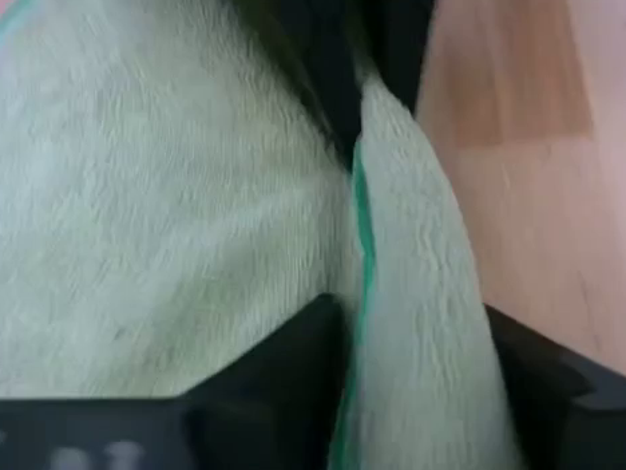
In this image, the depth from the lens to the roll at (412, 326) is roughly 90 mm.
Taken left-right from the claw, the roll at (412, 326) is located 3 mm to the right.
